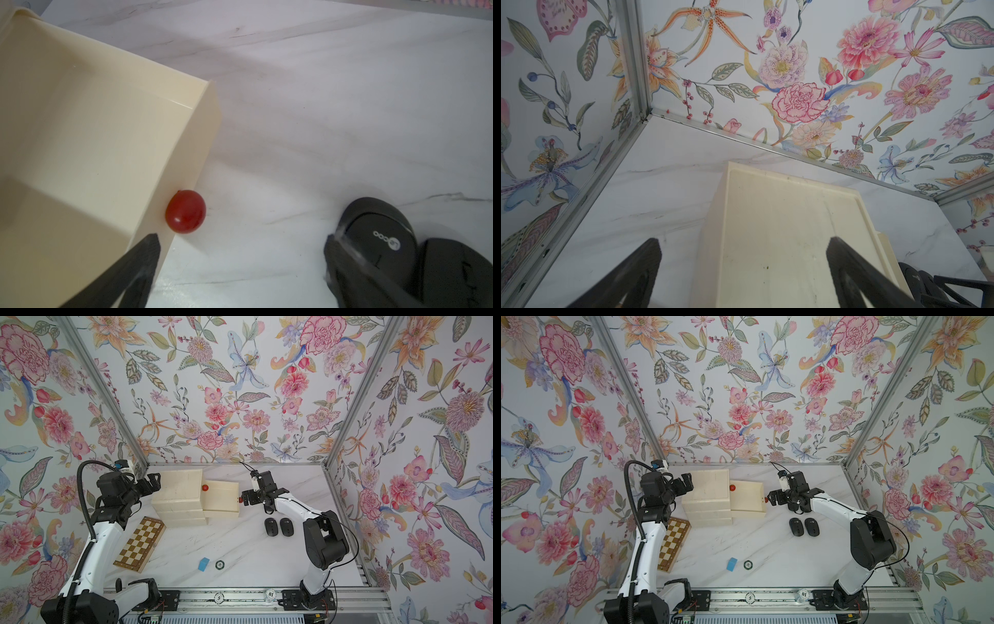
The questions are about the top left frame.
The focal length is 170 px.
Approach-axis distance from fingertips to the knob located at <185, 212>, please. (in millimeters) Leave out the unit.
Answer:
35
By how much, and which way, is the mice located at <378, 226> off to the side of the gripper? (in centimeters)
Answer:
right: 12.4
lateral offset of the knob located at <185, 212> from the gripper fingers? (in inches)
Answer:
left: 1.7
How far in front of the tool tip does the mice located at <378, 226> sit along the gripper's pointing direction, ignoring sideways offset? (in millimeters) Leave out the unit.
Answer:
48
